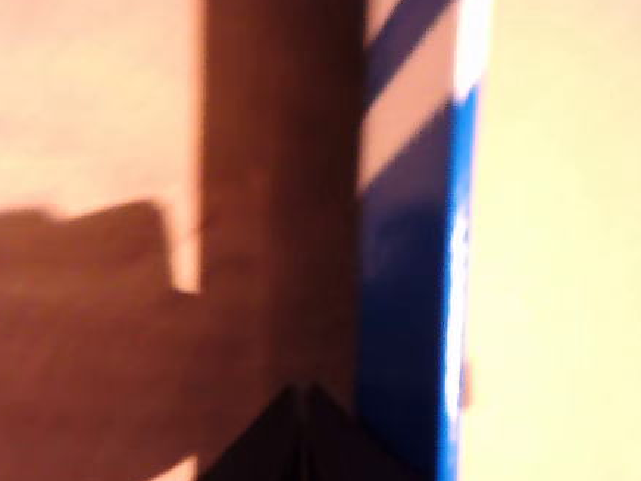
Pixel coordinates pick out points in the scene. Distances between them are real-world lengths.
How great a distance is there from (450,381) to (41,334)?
86 millimetres

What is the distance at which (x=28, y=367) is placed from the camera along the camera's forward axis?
0.432 ft

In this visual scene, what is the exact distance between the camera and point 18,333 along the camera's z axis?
13.0 cm

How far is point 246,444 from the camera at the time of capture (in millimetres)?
102

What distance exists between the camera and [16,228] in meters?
0.129

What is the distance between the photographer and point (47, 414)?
0.442ft

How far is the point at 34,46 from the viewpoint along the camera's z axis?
130 mm

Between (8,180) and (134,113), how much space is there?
31 millimetres

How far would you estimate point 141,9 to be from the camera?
0.474 ft

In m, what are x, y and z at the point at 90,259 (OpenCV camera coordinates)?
(-0.049, 0.004, 0.139)

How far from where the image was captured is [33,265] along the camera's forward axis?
0.432ft

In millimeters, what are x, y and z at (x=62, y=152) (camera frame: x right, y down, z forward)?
(-53, -18, 134)

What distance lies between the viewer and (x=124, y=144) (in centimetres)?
14.3

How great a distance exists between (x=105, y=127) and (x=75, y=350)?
48 millimetres

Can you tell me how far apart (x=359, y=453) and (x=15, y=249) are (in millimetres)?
79

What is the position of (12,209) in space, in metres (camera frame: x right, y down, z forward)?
(-0.060, -0.006, 0.128)

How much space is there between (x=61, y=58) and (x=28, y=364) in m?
0.062

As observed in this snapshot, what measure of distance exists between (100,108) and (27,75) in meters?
0.016
